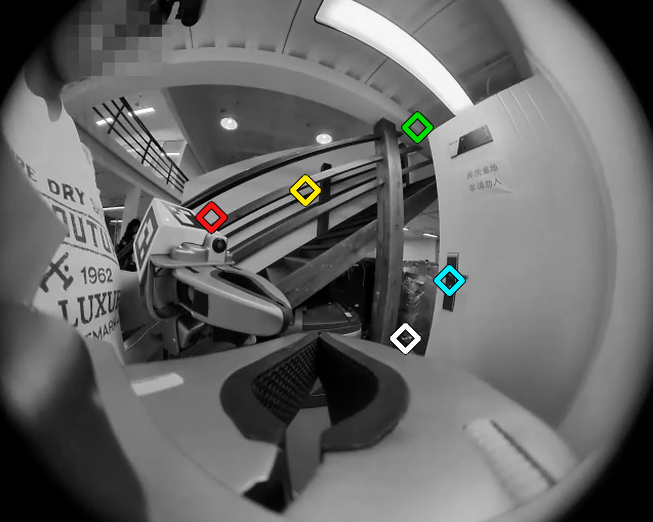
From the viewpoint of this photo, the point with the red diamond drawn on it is 2.0m away.
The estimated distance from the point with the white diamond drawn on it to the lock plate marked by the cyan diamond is 1.0m.
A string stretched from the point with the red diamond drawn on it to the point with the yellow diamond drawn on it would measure 1.5m.
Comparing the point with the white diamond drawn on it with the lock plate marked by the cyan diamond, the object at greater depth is the point with the white diamond drawn on it.
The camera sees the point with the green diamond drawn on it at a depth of 1.2m.
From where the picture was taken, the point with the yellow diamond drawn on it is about 2.4m away.
